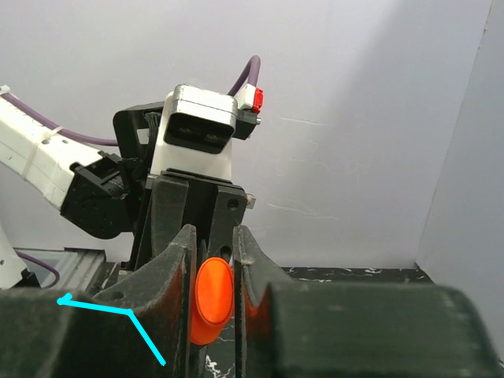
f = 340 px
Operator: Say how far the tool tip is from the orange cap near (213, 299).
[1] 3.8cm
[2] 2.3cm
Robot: [1] 3.8cm
